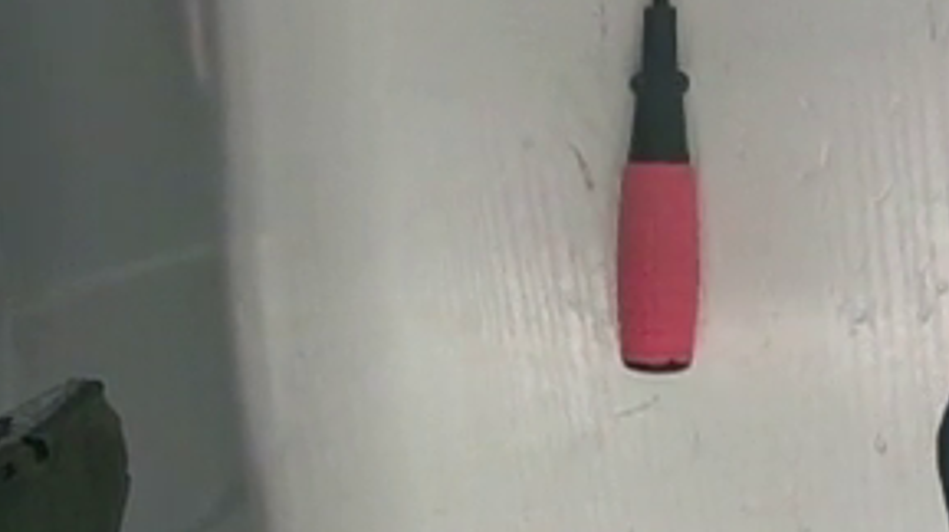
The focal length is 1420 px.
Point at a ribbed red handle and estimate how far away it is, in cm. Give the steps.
Position in the image: (655, 274)
Endpoints: (658, 162), (658, 369)
Span in the image = 369 − 162 = 207 px
True span ≈ 5.4 cm
Depth = focal length × true span ÷ span in the image = 1420 × 5.4 ÷ 207 = 37.0 cm
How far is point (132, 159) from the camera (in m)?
0.337
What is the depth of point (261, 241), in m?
0.404
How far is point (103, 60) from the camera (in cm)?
32.4
